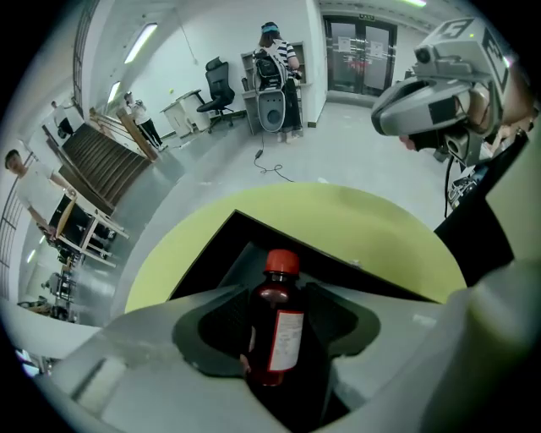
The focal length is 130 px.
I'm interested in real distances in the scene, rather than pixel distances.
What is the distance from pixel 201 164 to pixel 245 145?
29.24 inches

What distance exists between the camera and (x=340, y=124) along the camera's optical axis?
165.4cm

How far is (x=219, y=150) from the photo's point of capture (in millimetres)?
1418

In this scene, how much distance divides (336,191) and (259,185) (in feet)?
3.671

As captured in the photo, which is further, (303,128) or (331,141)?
(303,128)

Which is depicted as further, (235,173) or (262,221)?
(235,173)

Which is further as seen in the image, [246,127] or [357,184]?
[246,127]

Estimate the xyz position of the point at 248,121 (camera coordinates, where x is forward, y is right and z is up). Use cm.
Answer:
(167.1, -39.6, 152.9)

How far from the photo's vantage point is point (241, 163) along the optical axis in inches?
57.83

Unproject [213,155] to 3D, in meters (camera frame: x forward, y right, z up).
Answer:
(1.361, -0.726, 0.782)

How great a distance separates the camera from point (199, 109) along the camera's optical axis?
133.8 centimetres

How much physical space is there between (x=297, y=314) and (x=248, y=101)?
7.138ft

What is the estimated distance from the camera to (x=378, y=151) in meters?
1.233

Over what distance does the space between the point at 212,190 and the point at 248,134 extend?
1.159m

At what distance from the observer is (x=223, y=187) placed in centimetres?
130.9

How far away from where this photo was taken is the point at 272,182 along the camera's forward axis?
4.012ft

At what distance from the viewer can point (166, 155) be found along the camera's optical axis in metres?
1.655

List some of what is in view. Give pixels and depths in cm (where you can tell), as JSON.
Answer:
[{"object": "open black box", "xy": [221, 245]}, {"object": "small brown bottle", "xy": [275, 326]}, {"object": "round yellow-green table", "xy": [355, 219], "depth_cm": 15.1}]
